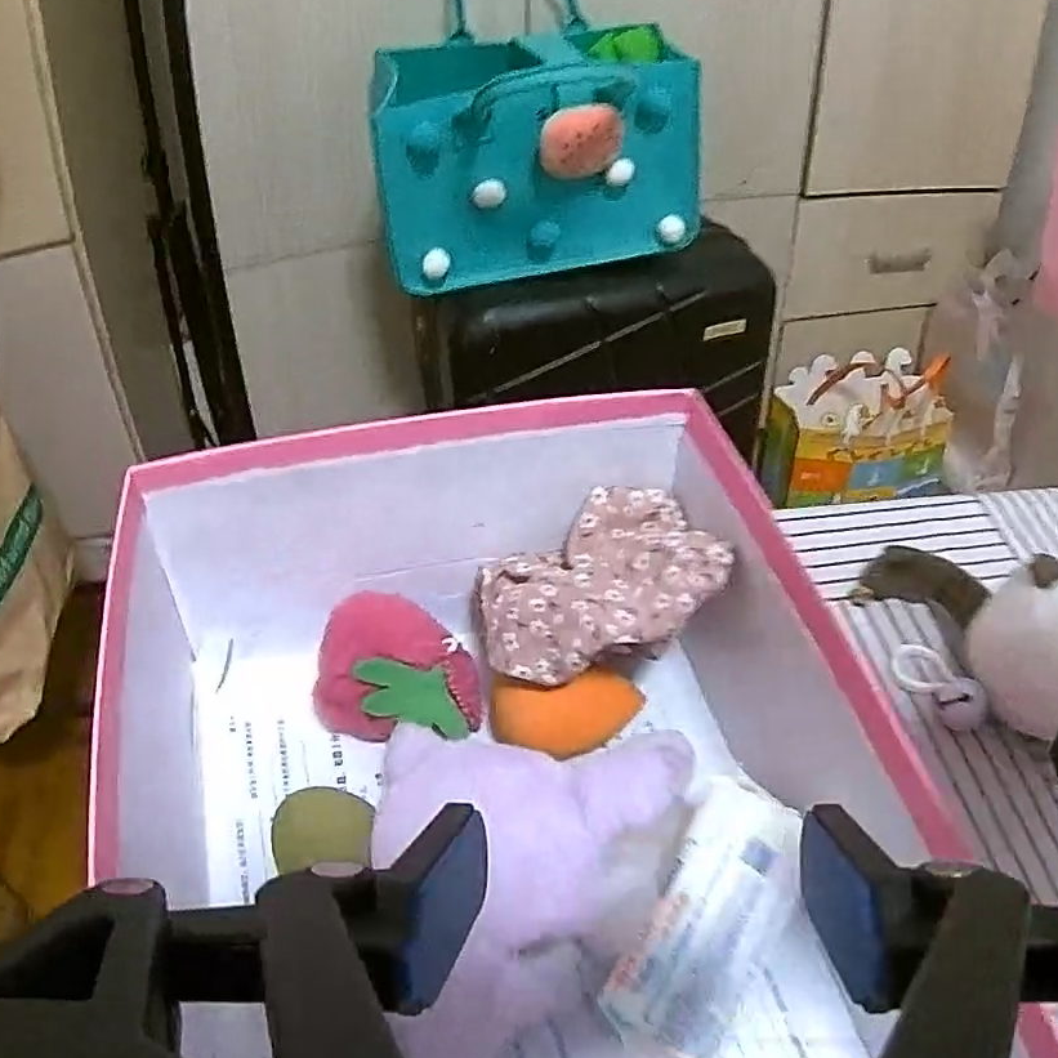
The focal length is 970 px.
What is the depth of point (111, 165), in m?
0.953
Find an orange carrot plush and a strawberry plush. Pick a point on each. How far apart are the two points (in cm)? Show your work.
Orange carrot plush: at (559, 708), depth ≈ 32.6 cm
Strawberry plush: at (398, 661), depth ≈ 32.4 cm
Offset in the image plane ≈ 5.7 cm
Depth offset = 32.6 − 32.4 = 0.2 cm
Straight-line distance = √(offset in the image plane² + depth offset²) = √(5.7² + 0.2²) = 5.7 cm
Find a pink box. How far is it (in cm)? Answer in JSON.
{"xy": [758, 508], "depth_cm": 30.2}
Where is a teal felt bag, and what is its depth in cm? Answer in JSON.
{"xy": [539, 152], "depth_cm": 77.0}
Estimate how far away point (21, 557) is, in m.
0.904
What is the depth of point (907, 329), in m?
1.339
